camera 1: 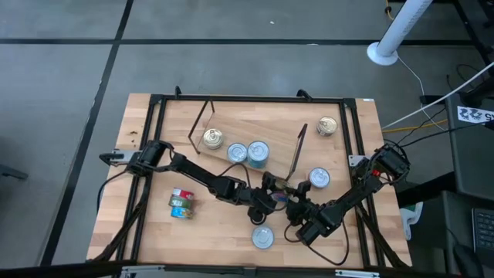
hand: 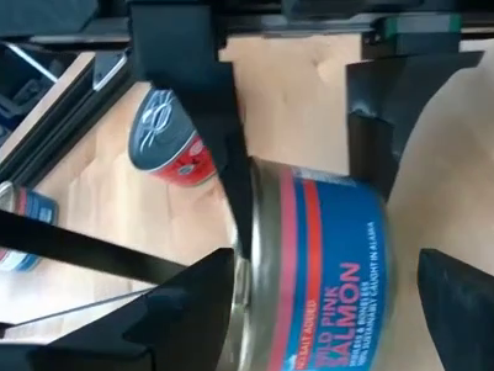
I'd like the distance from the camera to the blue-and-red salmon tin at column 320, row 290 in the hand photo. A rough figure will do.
Around 0.11 metres
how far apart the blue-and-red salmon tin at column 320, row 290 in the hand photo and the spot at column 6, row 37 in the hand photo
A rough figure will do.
Around 0.10 metres
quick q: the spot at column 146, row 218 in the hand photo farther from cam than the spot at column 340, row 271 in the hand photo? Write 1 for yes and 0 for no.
1
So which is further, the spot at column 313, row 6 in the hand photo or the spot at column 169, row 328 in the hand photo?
The spot at column 313, row 6 in the hand photo
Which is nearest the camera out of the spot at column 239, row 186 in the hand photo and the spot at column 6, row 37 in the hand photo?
The spot at column 6, row 37 in the hand photo
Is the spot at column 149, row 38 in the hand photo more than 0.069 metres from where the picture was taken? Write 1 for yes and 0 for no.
1
